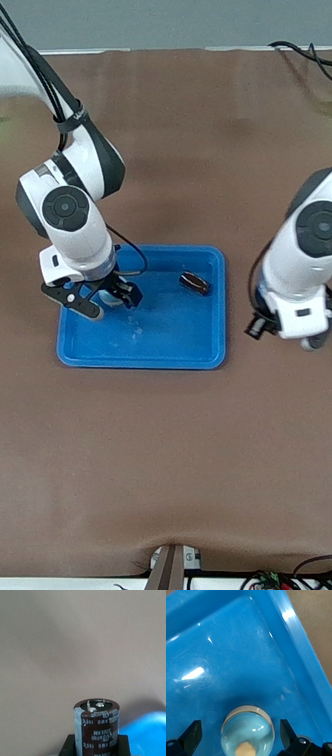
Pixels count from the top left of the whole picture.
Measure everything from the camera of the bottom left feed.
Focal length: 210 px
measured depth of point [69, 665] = 11 in
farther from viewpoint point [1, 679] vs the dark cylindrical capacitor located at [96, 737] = point [1, 679]
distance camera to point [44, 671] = 11 in
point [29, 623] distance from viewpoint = 11 in
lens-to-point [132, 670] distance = 10 in
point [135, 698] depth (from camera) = 11 in
